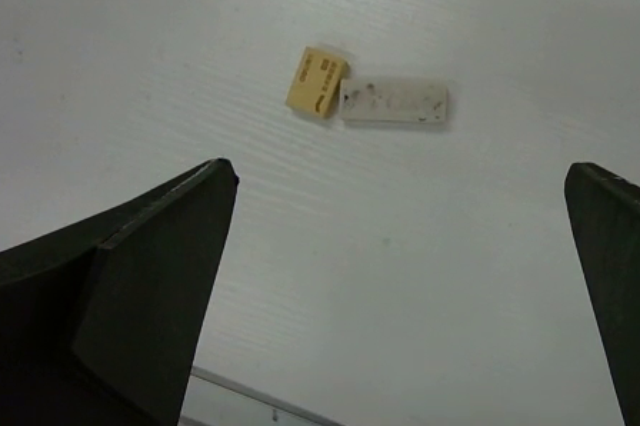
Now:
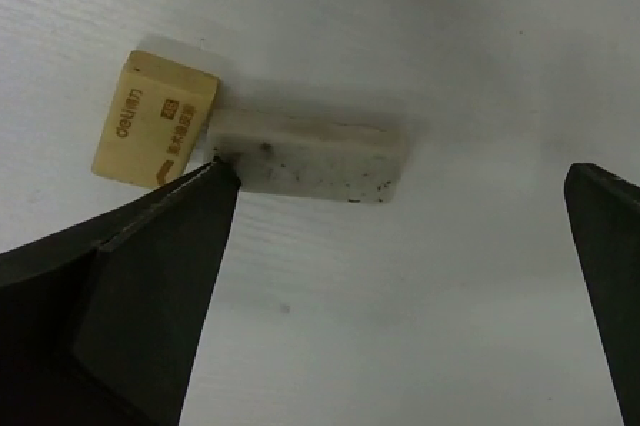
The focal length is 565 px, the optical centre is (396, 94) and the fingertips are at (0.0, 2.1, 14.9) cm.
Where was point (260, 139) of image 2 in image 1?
[367, 82]
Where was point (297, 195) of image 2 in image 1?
[388, 115]
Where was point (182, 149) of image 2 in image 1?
[328, 88]
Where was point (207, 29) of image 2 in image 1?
[345, 37]
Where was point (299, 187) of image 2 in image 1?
[389, 112]
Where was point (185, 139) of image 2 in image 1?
[330, 82]
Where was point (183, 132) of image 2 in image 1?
[330, 78]
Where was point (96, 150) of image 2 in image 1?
[288, 91]
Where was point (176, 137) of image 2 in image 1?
[326, 81]
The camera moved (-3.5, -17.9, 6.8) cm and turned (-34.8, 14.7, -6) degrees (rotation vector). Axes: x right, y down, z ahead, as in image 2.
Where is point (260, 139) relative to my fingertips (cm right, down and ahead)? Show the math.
Same point in image 1: (367, 82)
Lens distortion: small
With the camera's turn undone = (367, 82) rotated by (34.8, -14.7, 6) degrees = (209, -345)
Disparity in y = -345 − 139 = -484 px
Pixels from centre = -345 − 94 = -439 px
Depth = (focal length × move down − pixels from centre × move ahead) / disparity = (565 × (-17.9) − (-439) × 6.8) / (-484) = (-10113.5 − (-2985.2)) / (-484) = -7128.3 / (-484) = 14.7 cm
Right of the camera = (x − centre x) × depth / focal length = (260 − 396) × 14.7 / 565 = -3.5 cm
Down from the camera = (y − centre y) × depth / focal length = (139 − 94) × 14.7 / 565 = 1.2 cm
From the fingertips = (right, down, depth) − fingertips = (-3.5, 1.2, 14.7) − (0.0, 2.1, 14.9) = (-3.5, -0.9, -0.2) cm
Between the fingers? maybe
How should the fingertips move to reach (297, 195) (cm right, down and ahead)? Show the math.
Same point in image 1: (388, 115)
Lens distortion: small
With the camera's turn undone = (388, 115) rotated by (34.8, -14.7, 6) degrees = (237, -288)
Disparity in y = -288 − 195 = -483 px
Pixels from centre = -288 − 94 = -382 px
Depth = (focal length × move down − pixels from centre × move ahead) / disparity = (565 × (-17.9) − (-382) × 6.8) / (-483) = (-10113.5 − (-2597.6)) / (-483) = -7515.9 / (-483) = 15.6 cm
Right of the camera = (x − centre x) × depth / focal length = (297 − 396) × 15.6 / 565 = -2.7 cm
Down from the camera = (y − centre y) × depth / focal length = (195 − 94) × 15.6 / 565 = 2.8 cm
From the fingertips = (right, down, depth) − fingertips = (-2.7, 2.8, 15.6) − (0.0, 2.1, 14.9) = (-2.7, 0.7, 0.7) cm
Between the fingers? maybe
